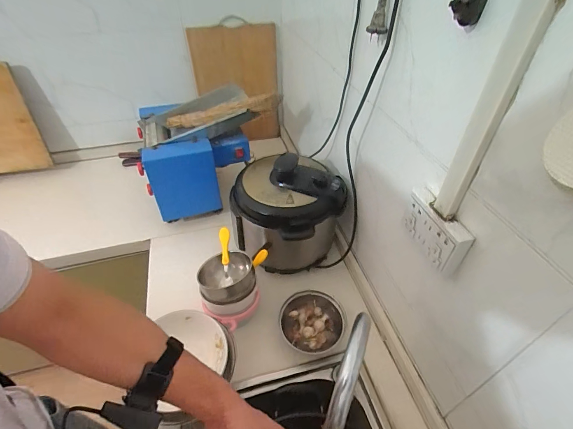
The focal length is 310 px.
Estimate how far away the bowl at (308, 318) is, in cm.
71.7
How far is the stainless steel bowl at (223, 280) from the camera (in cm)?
66.5
